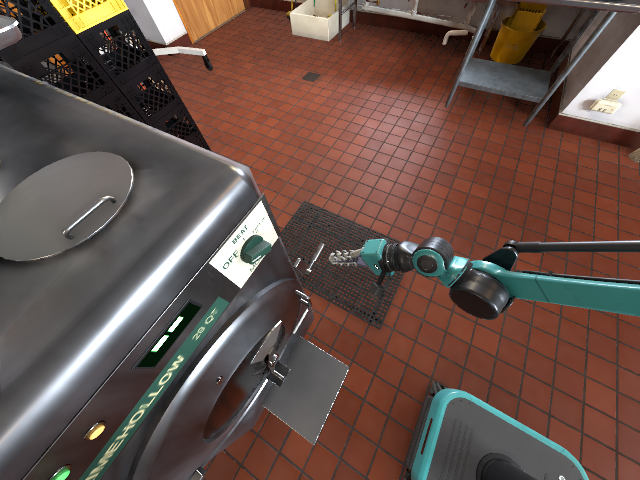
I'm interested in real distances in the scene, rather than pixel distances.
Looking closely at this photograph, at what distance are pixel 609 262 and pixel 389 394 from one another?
1.649 m

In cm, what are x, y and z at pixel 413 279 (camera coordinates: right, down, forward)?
(61.1, 25.8, 151.3)

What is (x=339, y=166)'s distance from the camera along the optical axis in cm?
203.2

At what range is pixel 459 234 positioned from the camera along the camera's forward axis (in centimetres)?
164.4

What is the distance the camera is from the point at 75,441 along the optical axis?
0.255 m

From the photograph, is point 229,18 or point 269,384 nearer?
point 269,384

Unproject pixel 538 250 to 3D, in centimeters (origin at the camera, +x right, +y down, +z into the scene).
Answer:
(34.5, 1.7, 36.6)

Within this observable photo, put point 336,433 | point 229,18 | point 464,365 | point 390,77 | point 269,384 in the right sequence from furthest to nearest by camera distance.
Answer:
point 229,18 > point 390,77 > point 464,365 > point 336,433 > point 269,384

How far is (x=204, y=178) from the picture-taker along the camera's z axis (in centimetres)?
31.6

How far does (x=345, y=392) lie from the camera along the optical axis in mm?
1244

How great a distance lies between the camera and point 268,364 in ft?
2.156

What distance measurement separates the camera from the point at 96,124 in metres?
0.393

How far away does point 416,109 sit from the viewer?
2.335 meters

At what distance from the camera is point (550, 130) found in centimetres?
207.3

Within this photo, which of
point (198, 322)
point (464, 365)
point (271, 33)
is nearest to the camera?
point (198, 322)

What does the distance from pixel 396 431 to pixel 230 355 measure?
45.07 inches

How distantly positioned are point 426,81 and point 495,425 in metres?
3.010

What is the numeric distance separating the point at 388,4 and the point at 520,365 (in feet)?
13.662

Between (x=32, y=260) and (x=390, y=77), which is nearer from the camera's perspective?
(x=32, y=260)

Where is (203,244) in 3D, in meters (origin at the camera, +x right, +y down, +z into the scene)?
(-0.154, 0.006, 0.306)

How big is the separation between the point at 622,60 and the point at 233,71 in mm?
3560

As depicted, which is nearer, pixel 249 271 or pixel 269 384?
pixel 249 271

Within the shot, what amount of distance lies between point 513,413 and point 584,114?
2372 mm
